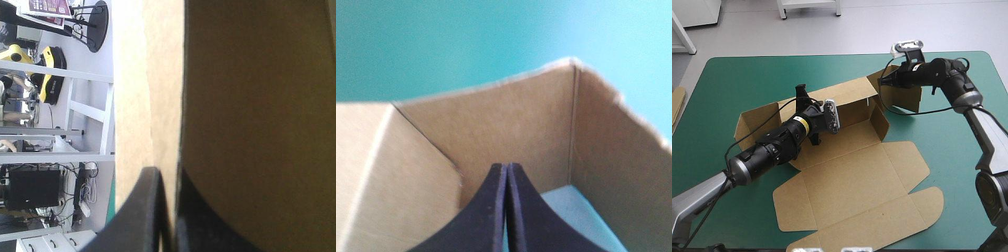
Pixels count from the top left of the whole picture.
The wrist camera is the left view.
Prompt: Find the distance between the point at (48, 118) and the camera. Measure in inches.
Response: Roughly 149.1 in from the viewpoint.

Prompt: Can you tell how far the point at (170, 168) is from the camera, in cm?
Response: The camera is 10.2 cm from the point at (170, 168).

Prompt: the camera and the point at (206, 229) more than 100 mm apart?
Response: No.

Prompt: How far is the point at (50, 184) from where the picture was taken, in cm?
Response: Roughly 265.8 cm from the viewpoint.

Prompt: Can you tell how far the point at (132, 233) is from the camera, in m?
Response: I'd estimate 0.075 m.

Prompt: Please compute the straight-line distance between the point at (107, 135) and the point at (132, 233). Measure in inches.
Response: About 79.4 in apart.

